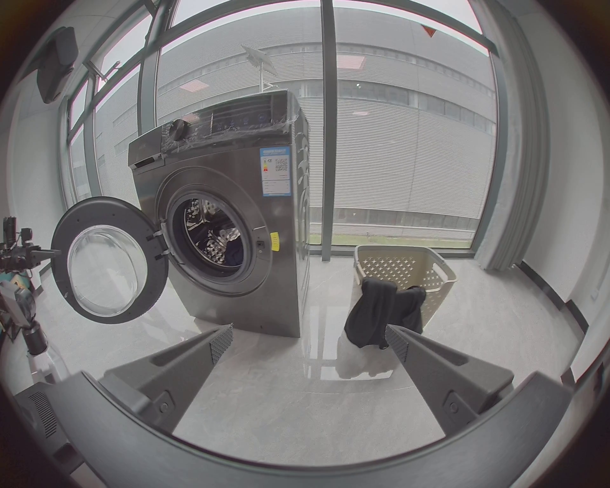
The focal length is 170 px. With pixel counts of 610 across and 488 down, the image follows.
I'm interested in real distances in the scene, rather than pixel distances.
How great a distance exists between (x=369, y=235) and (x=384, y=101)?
95.9 centimetres

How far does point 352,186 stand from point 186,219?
0.991 meters

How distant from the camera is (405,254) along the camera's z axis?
2.227 feet

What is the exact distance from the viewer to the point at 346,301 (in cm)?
85.4

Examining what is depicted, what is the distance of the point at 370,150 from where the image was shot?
0.953 meters

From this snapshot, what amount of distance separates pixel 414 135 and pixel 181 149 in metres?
1.276

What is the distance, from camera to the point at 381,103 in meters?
0.791

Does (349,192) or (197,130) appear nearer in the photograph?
(197,130)

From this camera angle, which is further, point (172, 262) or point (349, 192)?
point (349, 192)

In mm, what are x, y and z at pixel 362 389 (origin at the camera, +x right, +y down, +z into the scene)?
(208, 528, 454)

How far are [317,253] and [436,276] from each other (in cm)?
83.7

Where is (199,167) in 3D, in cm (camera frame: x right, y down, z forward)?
(-27.4, -19.6, 36.1)

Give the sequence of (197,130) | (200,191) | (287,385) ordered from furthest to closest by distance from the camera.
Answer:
(287,385) > (200,191) > (197,130)

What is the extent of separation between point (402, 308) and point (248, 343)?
0.630m

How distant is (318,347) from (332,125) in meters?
1.118

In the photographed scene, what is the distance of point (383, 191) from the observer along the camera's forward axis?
1.073m

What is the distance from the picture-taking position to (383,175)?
1.024m

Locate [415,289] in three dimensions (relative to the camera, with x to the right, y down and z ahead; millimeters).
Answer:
(355, 150, 460)

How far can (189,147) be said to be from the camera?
13.00 inches

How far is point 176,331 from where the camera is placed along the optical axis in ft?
2.082

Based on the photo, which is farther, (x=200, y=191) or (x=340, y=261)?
(x=340, y=261)

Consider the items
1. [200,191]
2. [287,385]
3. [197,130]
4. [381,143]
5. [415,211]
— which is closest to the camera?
[197,130]

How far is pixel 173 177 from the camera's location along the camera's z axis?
1.257 ft
